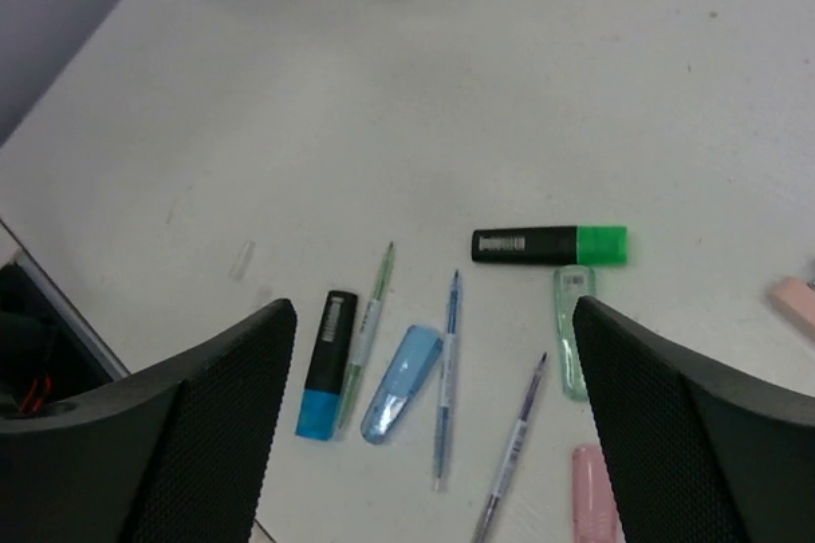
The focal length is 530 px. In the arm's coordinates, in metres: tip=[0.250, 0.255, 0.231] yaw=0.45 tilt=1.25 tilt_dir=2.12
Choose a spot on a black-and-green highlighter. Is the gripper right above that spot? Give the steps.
Black-and-green highlighter: pixel (550, 246)
Spot straight below the gripper: (536, 370)
Offset right in the picture ≈ 0.016 m
Offset up in the picture ≈ 0.079 m
Picture right, in the arm's axes = (cos(yaw), sin(yaw)) = (cos(0.45), sin(0.45)) = (0.900, 0.435)
Picture up, in the arm's axes = (-sin(yaw), cos(yaw)) = (-0.435, 0.900)
Move = offset right × picture right + offset up × picture up = 0.016 × (0.900, 0.435) + 0.079 × (-0.435, 0.900) = (-0.020, 0.078) m
Goal = tip + move = (0.250, 0.255) + (-0.020, 0.078) = (0.230, 0.333) m
Length of the move = √((-0.020)² + 0.078²) = 0.081 m
Lined up (within 0.02 m)? 0.081 ≥ 0.02, so no
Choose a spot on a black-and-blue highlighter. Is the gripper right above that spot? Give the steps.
Black-and-blue highlighter: pixel (325, 362)
Spot straight below the gripper: (536, 370)
Offset right in the picture ≈ -0.148 m
Offset up in the picture ≈ 0.009 m
Picture right, in the arm's axes = (cos(yaw), sin(yaw)) = (cos(0.45), sin(0.45)) = (0.900, 0.435)
Picture up, in the arm's axes = (-sin(yaw), cos(yaw)) = (-0.435, 0.900)
Move = offset right × picture right + offset up × picture up = -0.148 × (0.900, 0.435) + 0.009 × (-0.435, 0.900) = (-0.137, -0.056) m
Goal = tip + move = (0.250, 0.255) + (-0.137, -0.056) = (0.113, 0.199) m
Length of the move = √((-0.137)² + (-0.056)²) = 0.148 m
Lined up (within 0.02 m)? 0.148 ≥ 0.02, so no
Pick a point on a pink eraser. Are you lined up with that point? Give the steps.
Pink eraser: pixel (811, 311)
Spot straight below the gripper: (536, 370)
Offset right in the picture ≈ 0.158 m
Offset up in the picture ≈ 0.025 m
Picture right, in the arm's axes = (cos(yaw), sin(yaw)) = (cos(0.45), sin(0.45)) = (0.900, 0.435)
Picture up, in the arm's axes = (-sin(yaw), cos(yaw)) = (-0.435, 0.900)
Move = offset right × picture right + offset up × picture up = 0.158 × (0.900, 0.435) + 0.025 × (-0.435, 0.900) = (0.131, 0.091) m
Goal = tip + move = (0.250, 0.255) + (0.131, 0.091) = (0.381, 0.346) m
Length of the move = √(0.131² + 0.091²) = 0.160 m
Lined up (within 0.02 m)? 0.160 ≥ 0.02, so no
